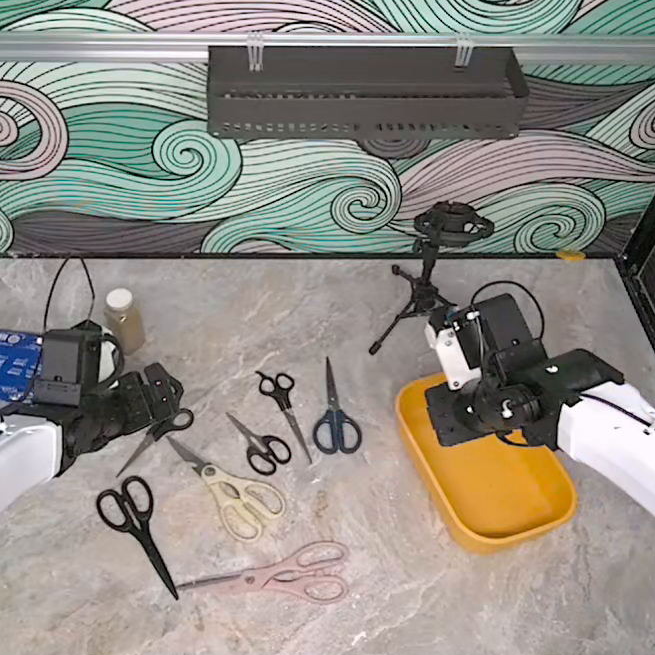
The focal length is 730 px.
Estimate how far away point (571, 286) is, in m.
1.206
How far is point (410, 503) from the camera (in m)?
0.949
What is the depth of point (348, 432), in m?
1.018
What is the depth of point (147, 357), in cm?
110.4
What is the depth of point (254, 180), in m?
1.168
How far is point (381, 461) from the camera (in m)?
0.989
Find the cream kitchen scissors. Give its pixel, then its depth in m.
(241, 504), 0.938 m
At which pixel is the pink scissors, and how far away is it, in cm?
(302, 573), 88.5 cm
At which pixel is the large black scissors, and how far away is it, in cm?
(129, 509), 94.0 cm
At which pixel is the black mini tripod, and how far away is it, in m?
(448, 222), 0.886 m
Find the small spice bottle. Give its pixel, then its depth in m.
(126, 321), 1.048 m
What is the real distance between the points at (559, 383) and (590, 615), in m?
0.418
